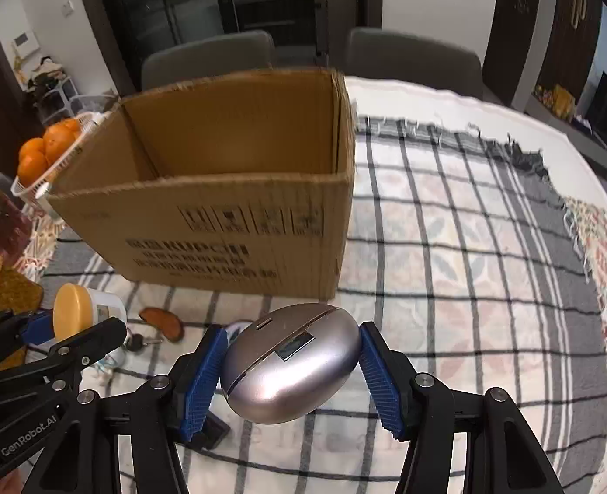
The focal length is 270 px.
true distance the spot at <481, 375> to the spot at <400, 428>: 8.3 in
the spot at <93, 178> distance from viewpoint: 7.5 in
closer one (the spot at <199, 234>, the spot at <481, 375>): the spot at <199, 234>
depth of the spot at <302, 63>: 90.9 in
